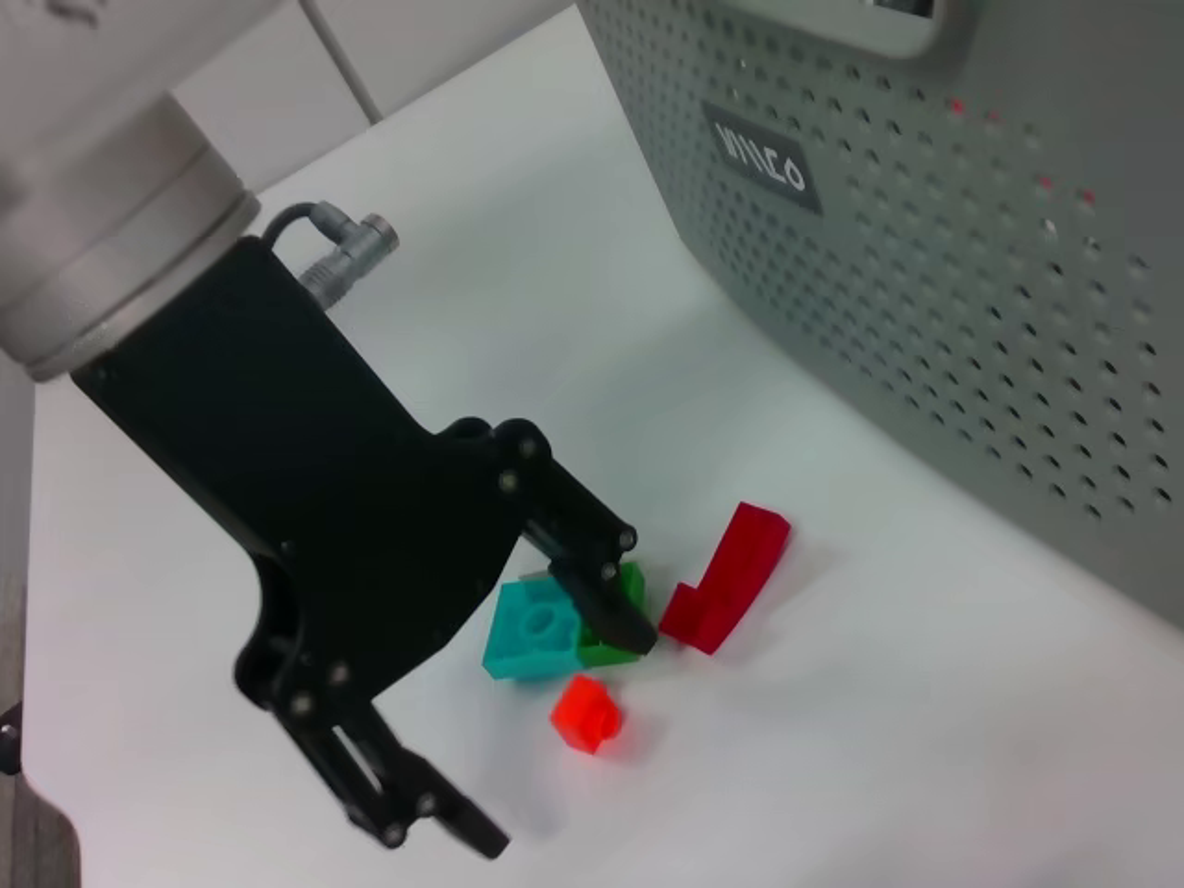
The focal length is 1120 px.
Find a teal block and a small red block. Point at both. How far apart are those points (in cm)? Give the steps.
Teal block: pixel (531, 642), depth ≈ 33.9 cm
Small red block: pixel (585, 716), depth ≈ 31.2 cm
Difference across the image ≈ 2.3 cm
Depth difference = 33.9 − 31.2 = 2.7 cm
Straight-line distance = √(difference across the image² + depth difference²) = √(2.3² + 2.7²) = 3.5 cm
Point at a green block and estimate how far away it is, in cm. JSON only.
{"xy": [594, 652], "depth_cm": 33.0}
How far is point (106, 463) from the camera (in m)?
0.549
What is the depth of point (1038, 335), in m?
0.234
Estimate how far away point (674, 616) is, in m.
0.327
